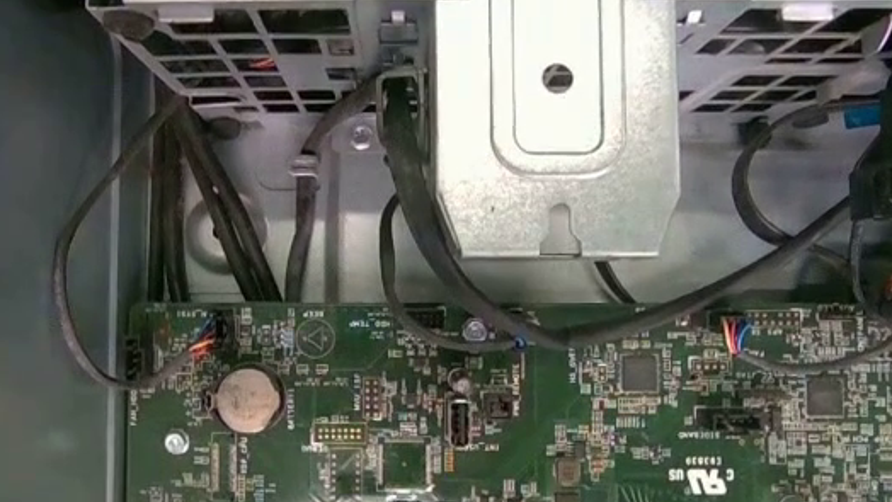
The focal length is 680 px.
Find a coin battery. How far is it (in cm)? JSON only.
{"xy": [249, 399], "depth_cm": 20.7}
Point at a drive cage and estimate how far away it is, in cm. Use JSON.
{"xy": [552, 58], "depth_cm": 13.4}
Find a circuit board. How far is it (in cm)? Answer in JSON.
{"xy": [594, 416], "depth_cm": 21.1}
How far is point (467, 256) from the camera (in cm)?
13.3
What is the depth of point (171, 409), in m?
0.214
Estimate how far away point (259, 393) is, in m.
0.208
